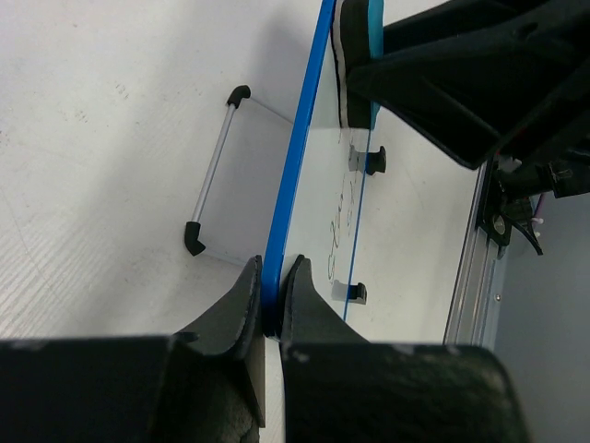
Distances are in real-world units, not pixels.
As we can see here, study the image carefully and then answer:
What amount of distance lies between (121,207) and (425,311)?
0.323 metres

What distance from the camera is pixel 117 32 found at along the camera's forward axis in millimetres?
275

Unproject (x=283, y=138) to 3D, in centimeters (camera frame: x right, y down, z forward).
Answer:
(-0.9, -8.1, 34.1)

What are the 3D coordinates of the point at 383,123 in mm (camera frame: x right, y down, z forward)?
(106, -121, 428)

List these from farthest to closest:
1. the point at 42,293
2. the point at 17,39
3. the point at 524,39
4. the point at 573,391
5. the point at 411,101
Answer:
1. the point at 573,391
2. the point at 17,39
3. the point at 42,293
4. the point at 411,101
5. the point at 524,39

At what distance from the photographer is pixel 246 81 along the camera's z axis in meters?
0.332

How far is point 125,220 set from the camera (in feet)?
0.824

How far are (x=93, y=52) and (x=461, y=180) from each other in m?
0.448

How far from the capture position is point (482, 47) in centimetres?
14.4

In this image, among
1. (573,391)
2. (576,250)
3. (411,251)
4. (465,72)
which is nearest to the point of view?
(465,72)

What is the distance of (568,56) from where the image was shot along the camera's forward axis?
130mm

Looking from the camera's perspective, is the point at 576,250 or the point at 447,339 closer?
the point at 447,339

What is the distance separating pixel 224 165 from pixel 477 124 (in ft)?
0.642

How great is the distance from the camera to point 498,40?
0.464 ft

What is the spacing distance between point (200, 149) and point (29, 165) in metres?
0.116

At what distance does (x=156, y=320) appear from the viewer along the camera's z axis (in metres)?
0.248

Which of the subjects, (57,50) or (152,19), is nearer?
(57,50)

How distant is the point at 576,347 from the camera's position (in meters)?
0.583

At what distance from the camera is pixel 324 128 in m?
0.177

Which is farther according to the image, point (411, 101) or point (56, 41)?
point (56, 41)

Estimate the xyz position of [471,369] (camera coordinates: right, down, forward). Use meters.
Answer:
(0.019, 0.016, 0.039)

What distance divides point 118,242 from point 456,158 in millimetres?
217

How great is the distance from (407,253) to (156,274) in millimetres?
268
